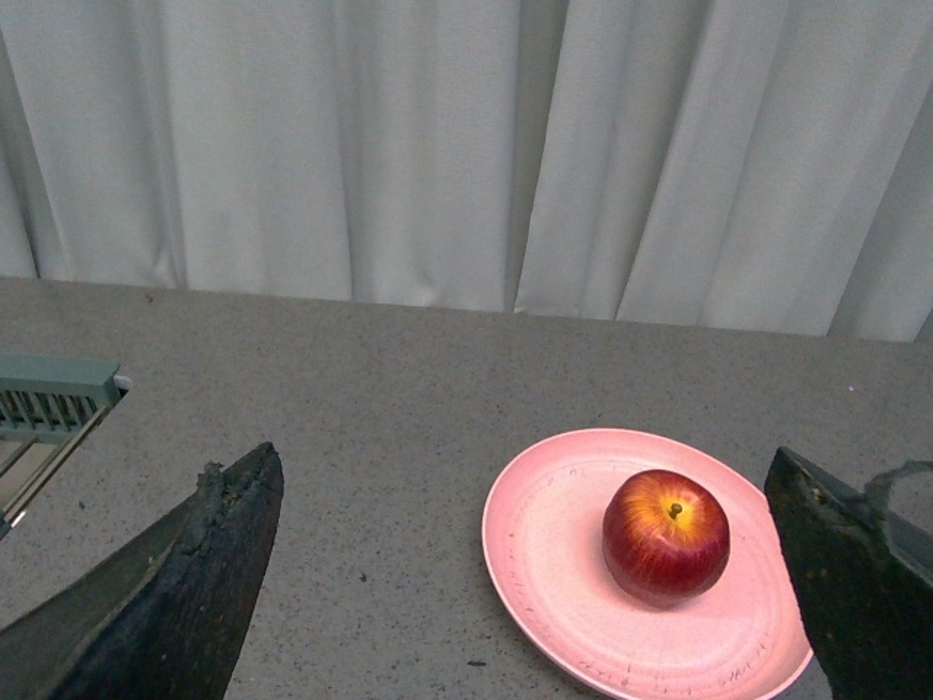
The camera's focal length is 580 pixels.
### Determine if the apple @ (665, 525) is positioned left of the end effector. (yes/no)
No.

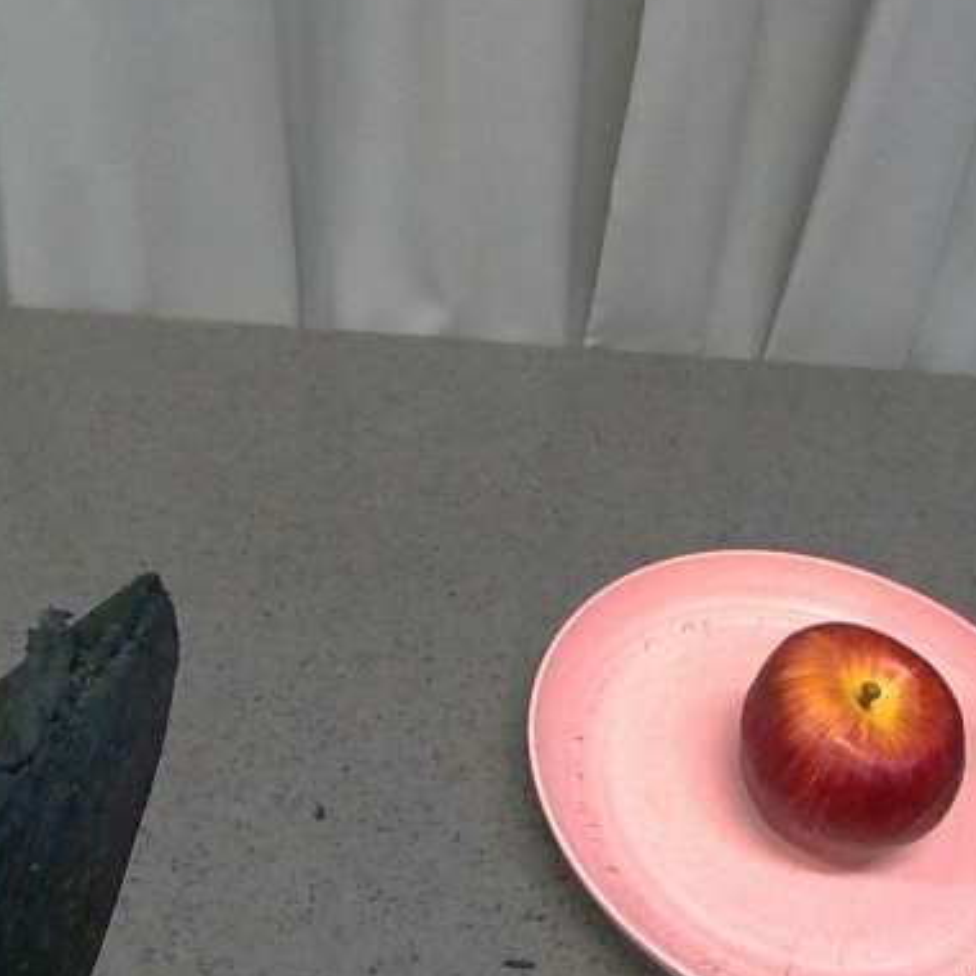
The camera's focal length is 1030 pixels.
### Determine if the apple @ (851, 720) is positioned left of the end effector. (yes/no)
No.

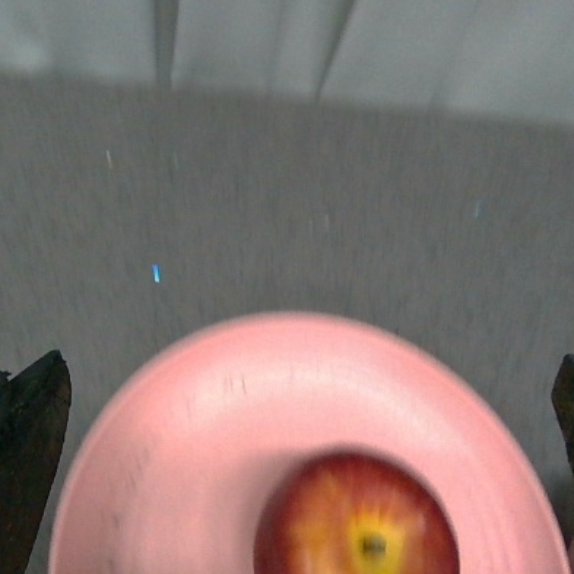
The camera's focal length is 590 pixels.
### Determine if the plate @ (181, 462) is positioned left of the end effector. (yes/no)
Yes.

